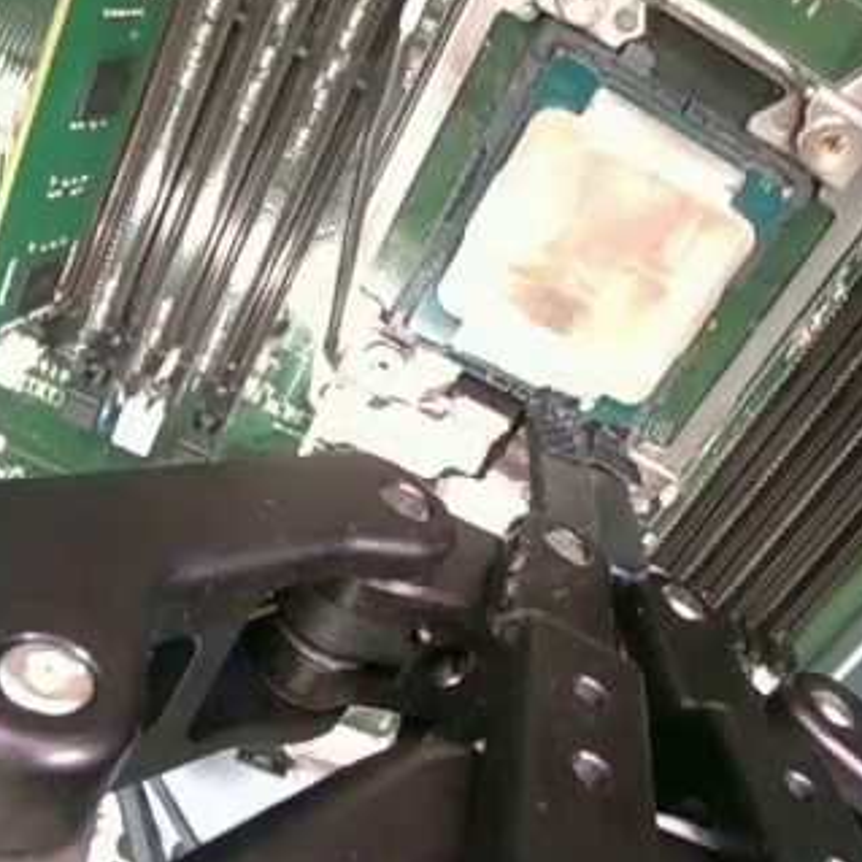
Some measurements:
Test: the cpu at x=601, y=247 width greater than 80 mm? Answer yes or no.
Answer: no
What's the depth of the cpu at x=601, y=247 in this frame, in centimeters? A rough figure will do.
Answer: 18 cm
